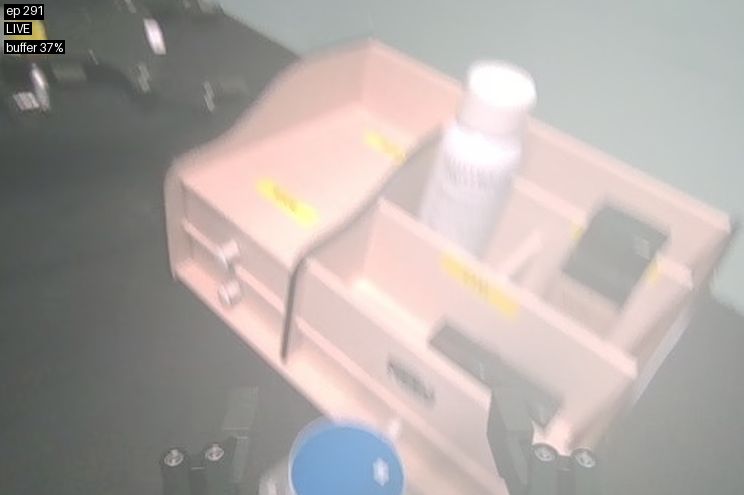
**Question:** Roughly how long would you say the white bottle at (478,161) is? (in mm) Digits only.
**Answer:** 98

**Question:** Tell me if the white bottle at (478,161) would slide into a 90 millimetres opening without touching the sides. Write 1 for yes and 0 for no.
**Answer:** 1

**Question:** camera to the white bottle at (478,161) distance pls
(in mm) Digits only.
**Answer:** 290

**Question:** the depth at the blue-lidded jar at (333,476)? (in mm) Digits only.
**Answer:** 257

